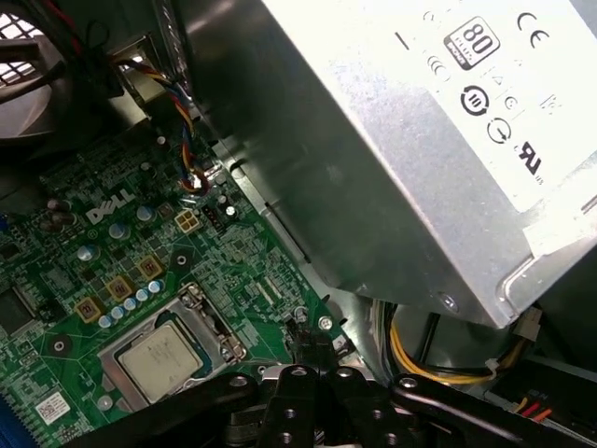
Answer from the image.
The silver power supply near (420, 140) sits 3.0 inches from the camera.
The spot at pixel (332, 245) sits 5.9 inches from the camera.
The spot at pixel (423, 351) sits 8.9 inches from the camera.
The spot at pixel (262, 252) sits 8.3 inches from the camera.
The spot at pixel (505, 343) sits 9.3 inches from the camera.
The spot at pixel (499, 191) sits 3.0 inches from the camera.
